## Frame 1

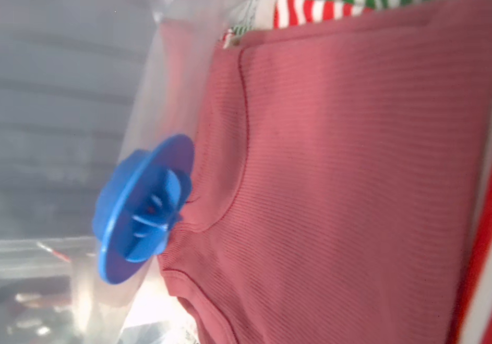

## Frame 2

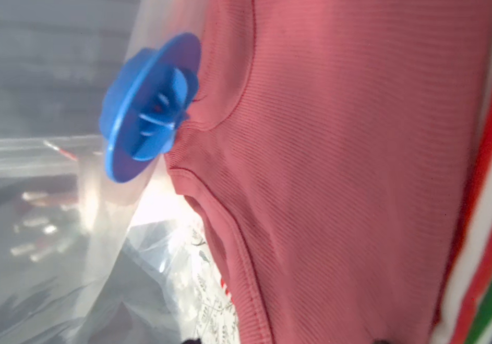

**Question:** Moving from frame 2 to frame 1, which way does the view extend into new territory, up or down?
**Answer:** up

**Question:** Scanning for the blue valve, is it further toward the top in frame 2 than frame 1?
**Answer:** yes

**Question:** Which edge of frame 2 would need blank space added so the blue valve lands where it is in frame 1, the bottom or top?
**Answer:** top

